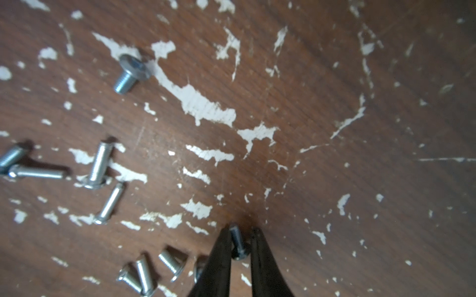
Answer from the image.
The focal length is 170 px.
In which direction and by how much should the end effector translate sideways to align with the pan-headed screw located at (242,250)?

Probably 0.1 centimeters to the right.

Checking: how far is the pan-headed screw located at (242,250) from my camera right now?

Somewhere near 9.3 centimeters.

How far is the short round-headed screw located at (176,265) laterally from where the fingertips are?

That's 3.7 centimeters to the left.

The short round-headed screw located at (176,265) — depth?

That's 9.6 centimeters.

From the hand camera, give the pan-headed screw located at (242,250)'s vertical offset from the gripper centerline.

That's 0.3 centimeters down, gripper frame.

